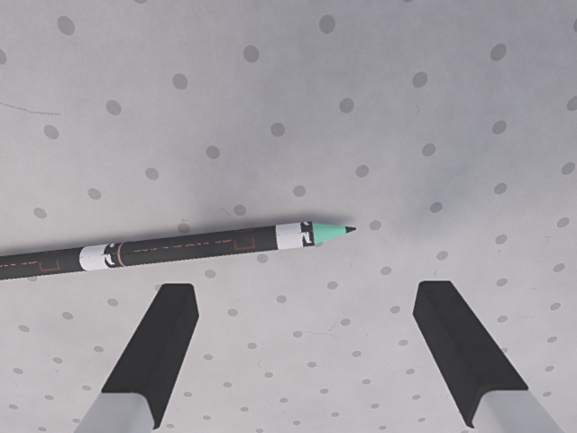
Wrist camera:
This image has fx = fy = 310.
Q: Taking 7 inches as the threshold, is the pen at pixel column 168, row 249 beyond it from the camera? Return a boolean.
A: false
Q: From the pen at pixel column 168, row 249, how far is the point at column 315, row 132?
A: approx 2.4 inches
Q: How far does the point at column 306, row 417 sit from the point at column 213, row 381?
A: Close to 2.2 inches.
